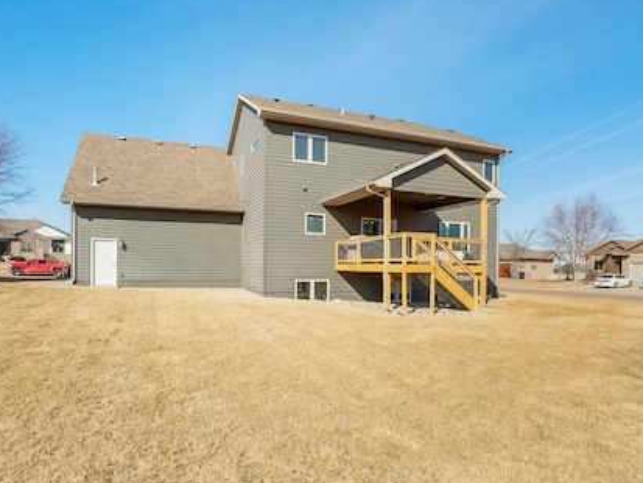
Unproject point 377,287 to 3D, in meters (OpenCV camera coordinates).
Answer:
(2.43, 1.99, 17.95)

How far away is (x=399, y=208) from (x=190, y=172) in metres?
10.1

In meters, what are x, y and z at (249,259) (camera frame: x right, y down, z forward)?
(-3.04, 0.81, 18.36)

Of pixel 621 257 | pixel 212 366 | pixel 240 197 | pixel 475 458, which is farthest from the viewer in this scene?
pixel 621 257

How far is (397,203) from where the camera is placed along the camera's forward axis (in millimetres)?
18449

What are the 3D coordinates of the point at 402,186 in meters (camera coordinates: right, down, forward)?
(2.74, -1.82, 14.27)

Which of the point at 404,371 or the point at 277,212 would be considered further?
the point at 277,212

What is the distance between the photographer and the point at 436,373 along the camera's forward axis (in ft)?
21.6

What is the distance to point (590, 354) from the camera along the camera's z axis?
310 inches

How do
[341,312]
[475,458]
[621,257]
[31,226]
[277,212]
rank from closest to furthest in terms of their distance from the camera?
1. [475,458]
2. [341,312]
3. [277,212]
4. [621,257]
5. [31,226]

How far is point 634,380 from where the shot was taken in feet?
20.7

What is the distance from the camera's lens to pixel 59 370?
5.66m

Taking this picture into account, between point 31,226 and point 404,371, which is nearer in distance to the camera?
point 404,371

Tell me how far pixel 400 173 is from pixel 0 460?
12454 mm

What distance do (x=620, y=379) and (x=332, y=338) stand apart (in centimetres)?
505

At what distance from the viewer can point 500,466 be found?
12.5 feet

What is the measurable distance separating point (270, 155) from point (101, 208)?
7381 mm

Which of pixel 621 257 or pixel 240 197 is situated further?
pixel 621 257

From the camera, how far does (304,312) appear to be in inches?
471

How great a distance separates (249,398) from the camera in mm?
5216

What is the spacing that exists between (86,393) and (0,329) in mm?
3850

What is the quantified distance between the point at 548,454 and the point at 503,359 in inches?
139

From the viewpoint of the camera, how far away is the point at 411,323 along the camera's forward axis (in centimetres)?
1108
